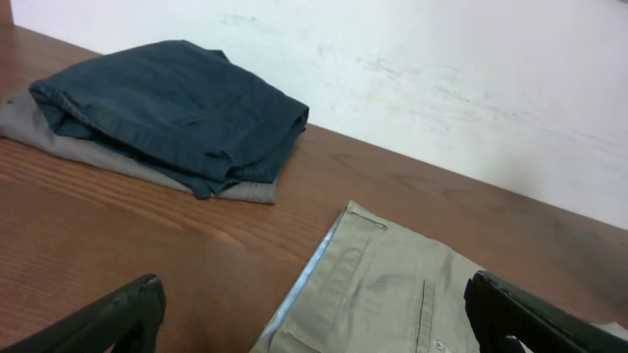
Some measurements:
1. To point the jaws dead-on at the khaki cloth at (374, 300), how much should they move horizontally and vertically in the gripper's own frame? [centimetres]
It's 5.5 centimetres to the right and 16.1 centimetres down.
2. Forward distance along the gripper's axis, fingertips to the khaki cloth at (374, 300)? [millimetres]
I'd say 145 millimetres.
